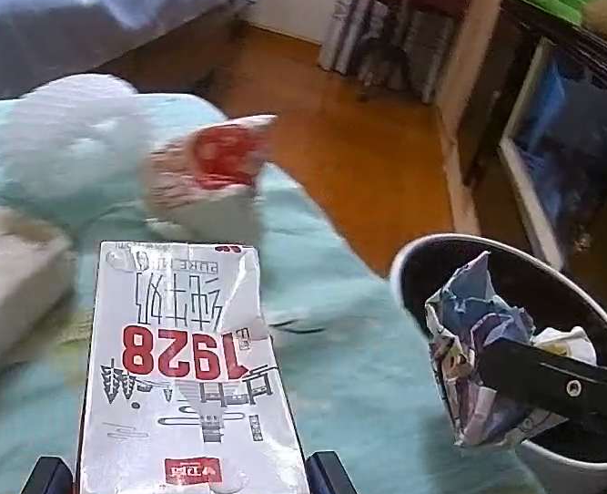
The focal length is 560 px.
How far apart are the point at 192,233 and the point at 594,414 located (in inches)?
7.18

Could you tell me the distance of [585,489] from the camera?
0.249 m

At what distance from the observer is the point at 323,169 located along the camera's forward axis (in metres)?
1.545

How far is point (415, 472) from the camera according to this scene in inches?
7.69

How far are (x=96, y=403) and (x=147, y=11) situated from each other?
1091mm

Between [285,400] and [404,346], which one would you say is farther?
[404,346]

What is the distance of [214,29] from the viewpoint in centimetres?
160.4

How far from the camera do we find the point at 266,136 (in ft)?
0.818

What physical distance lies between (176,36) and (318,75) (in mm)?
1068

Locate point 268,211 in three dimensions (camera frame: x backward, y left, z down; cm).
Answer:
(-31.0, 1.9, -1.9)

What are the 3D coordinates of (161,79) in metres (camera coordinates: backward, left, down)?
(-1.324, 0.336, -0.423)

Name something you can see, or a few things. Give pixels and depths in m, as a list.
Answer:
- milk carton (181, 375): 0.120 m

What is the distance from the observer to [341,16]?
7.648 feet

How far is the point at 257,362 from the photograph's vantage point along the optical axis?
5.09 inches

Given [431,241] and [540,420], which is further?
[431,241]

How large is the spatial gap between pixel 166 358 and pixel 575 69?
3.426 ft

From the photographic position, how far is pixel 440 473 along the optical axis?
0.649 ft

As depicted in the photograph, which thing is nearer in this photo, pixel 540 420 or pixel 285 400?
pixel 285 400
